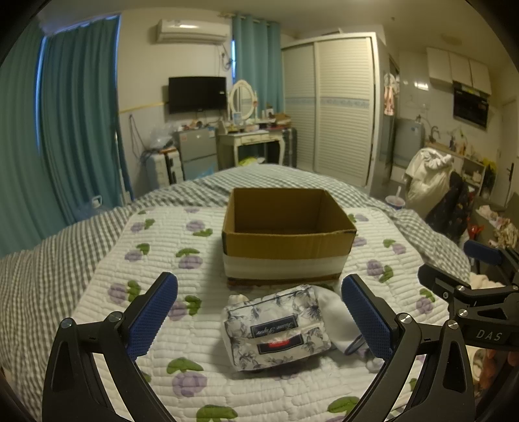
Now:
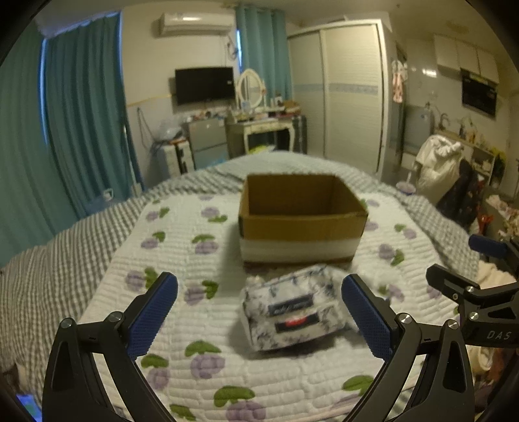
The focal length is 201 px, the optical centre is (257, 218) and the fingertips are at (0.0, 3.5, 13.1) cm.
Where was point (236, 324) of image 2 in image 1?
[219, 343]
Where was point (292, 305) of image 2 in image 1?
[275, 327]
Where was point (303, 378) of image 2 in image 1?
[286, 400]
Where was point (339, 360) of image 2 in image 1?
[324, 382]
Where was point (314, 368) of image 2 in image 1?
[298, 390]
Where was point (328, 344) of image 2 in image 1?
[313, 365]
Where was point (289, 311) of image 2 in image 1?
[272, 332]
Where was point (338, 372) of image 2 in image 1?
[323, 394]
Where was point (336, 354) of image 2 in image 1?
[322, 375]
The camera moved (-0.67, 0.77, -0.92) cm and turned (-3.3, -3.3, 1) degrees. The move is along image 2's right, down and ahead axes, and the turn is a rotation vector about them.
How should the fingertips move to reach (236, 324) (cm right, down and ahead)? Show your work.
Same point in image 1: (219, 343)
Lens distortion: too large to triangulate
Depth ≈ 26.6 cm
Right of the camera ≈ -3.0 cm
Down from the camera ≈ 15.7 cm
From the fingertips = (right, down, depth) - fingertips = (-3.0, 15.7, 26.6) - (0.0, 3.5, 13.1) = (-3.0, 12.2, 13.5) cm
Between the fingers? no
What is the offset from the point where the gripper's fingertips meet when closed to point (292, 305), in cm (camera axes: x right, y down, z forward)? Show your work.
Same point in image 1: (275, 327)
Lens distortion: too large to triangulate
Depth ≈ 21.1 cm
Right of the camera ≈ 4.0 cm
Down from the camera ≈ 9.9 cm
From the fingertips = (right, down, depth) - fingertips = (4.0, 9.9, 21.1) - (0.0, 3.5, 13.1) = (4.0, 6.4, 8.0) cm
Between the fingers? no
